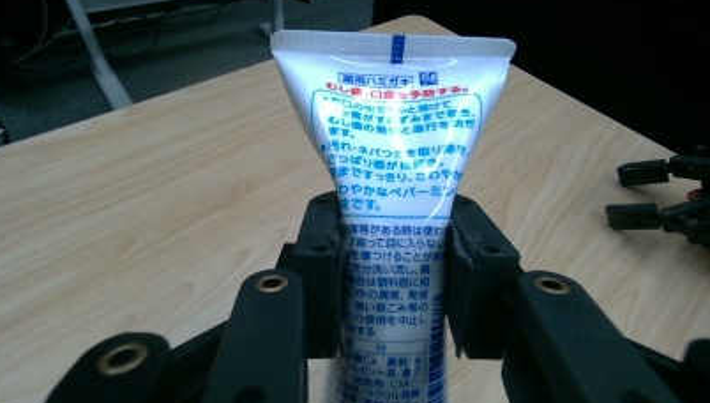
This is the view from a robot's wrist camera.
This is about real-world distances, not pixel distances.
A straight line from pixel (x=673, y=338) to pixel (x=458, y=112) would be 32.9 centimetres long.
Pixel (x=385, y=75) sits 8.7 centimetres from the camera.
The image puts pixel (x=497, y=188) at a depth of 38.3 centimetres.
In this image, the depth of pixel (x=458, y=112) is roughly 8.8 centimetres.
From where the picture was taken, pixel (x=483, y=221) is about 9.0 centimetres away.
The direct distance between pixel (x=497, y=188) and pixel (x=385, y=75) works out to 32.6 centimetres.
